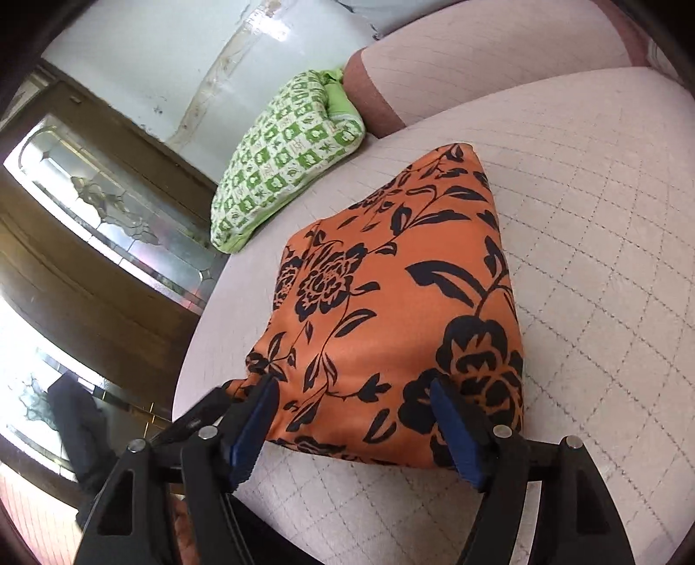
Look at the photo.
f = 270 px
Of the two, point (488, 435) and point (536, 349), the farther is point (536, 349).
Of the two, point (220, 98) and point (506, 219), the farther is point (220, 98).
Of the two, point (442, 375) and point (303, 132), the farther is point (303, 132).
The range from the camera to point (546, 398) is 4.5 in.
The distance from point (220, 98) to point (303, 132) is 28.3 in.
